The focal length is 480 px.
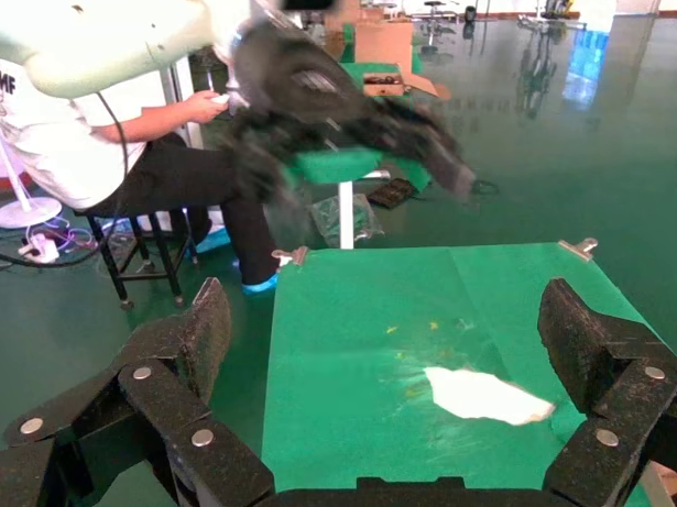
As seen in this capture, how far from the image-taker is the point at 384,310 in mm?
775

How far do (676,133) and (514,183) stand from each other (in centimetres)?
138.8

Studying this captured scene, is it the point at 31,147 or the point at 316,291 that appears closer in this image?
the point at 316,291

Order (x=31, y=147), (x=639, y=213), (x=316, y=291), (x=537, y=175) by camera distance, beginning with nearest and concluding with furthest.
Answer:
(x=316, y=291), (x=31, y=147), (x=639, y=213), (x=537, y=175)

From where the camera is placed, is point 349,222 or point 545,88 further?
point 545,88

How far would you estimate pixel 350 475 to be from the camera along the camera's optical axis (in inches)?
20.89

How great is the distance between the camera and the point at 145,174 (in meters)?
1.464

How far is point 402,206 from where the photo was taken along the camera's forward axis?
2372mm

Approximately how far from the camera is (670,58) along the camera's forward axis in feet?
14.178

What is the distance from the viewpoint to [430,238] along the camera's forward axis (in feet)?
7.031

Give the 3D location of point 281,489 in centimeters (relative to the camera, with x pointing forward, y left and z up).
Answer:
(51.8, 6.2, -25.8)

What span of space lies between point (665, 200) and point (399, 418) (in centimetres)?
238.5

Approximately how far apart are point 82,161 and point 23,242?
48.13 inches

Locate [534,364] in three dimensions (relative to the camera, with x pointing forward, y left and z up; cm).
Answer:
(66.4, -27.6, -15.7)

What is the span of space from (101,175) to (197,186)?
301 millimetres

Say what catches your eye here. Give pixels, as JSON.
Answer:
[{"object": "seated person", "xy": [135, 157]}]

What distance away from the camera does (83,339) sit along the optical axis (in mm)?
1765

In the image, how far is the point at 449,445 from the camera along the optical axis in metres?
0.560
